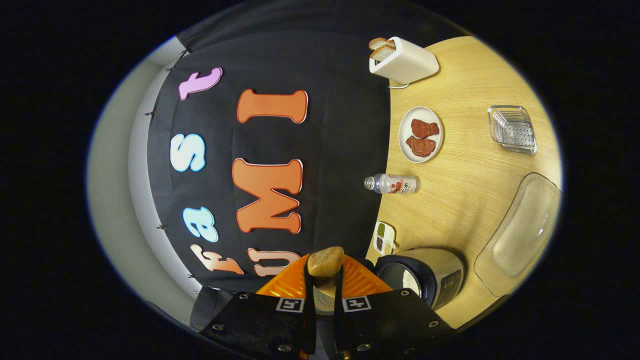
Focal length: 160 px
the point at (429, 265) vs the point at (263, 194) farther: The point at (263, 194).
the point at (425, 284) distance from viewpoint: 0.197 metres.
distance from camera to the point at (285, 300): 0.064 metres.
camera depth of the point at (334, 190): 0.700 metres.
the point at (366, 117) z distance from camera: 0.626 metres.
